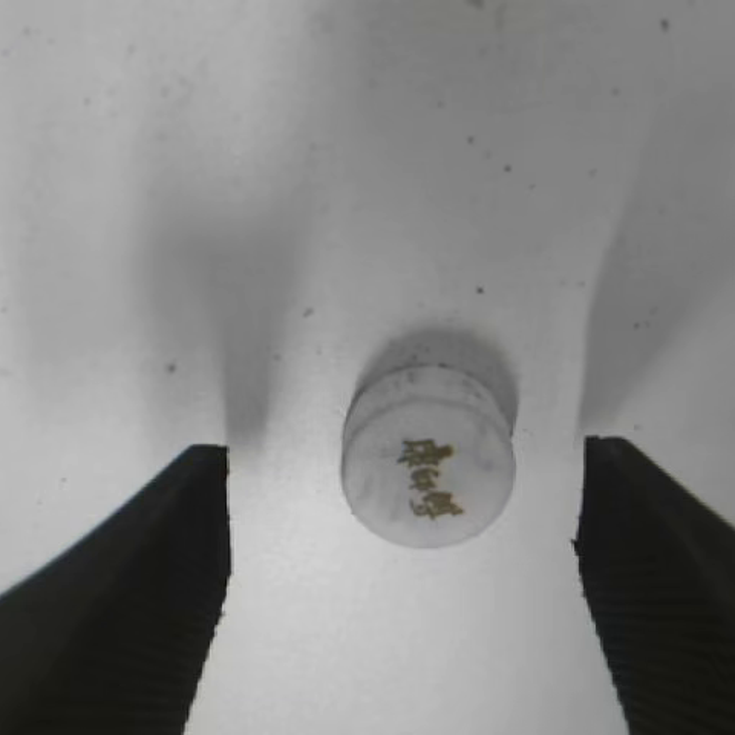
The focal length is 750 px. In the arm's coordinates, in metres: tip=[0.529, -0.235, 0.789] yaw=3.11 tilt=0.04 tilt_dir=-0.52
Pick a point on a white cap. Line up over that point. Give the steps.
White cap: at (429, 461)
Going straight down, the gripper lands at: (409, 496)
Offset right in the image ~ 0.003 m
Offset up in the image ~ 0.006 m
Image right, in the arm's axes = (cos(yaw), sin(yaw)) = (cos(3.11), sin(3.11)) = (-1.000, 0.032)
Image up, in the arm's axes = (-sin(yaw), cos(yaw)) = (-0.032, -1.000)
Move = offset right * image right + offset up * image up = 0.003 * (-1.000, 0.032) + 0.006 * (-0.032, -1.000) = (-0.003, -0.006) m
New position = tip + move = (0.529, -0.235) + (-0.003, -0.006) = (0.526, -0.241) m
Distance to move = sqrt((-0.003)**2 + (-0.006)**2) = 0.007 m
Lined up already (within 0.02 m)? 0.007 < 0.02, so yes
